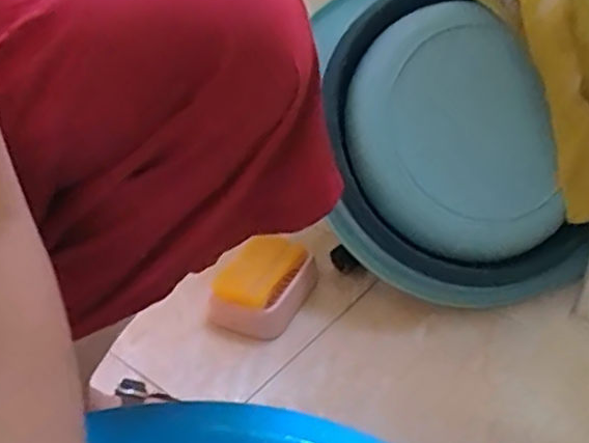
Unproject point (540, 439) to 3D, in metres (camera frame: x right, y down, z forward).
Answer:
(0.226, 0.199, 0.614)

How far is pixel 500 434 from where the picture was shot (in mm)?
630

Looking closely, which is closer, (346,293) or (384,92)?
(384,92)

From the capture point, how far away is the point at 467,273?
2.368 feet

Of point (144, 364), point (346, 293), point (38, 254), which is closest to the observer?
point (38, 254)

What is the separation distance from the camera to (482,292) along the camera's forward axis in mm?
725

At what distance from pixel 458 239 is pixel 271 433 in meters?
0.353

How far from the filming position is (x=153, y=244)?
1.395 feet

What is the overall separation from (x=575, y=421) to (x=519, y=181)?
25.1cm

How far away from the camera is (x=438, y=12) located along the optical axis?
72.7 cm

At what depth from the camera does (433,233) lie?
2.349 ft

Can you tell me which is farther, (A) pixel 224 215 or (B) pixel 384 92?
(B) pixel 384 92

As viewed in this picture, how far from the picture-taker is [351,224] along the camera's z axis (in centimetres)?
71.7

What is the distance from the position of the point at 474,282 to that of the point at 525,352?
88 millimetres

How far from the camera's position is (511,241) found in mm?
727

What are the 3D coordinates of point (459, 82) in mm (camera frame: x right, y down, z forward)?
(169, -140, 723)

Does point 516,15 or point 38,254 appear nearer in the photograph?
point 38,254

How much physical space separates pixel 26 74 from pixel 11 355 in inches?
5.25

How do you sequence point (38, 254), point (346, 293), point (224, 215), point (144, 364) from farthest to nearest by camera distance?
point (346, 293) → point (144, 364) → point (224, 215) → point (38, 254)

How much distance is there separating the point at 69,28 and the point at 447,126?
46.4 cm

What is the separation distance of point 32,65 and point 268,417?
0.823 ft

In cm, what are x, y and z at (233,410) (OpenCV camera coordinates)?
(-4.0, 12.6, 45.4)

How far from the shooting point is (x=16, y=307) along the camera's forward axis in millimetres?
302
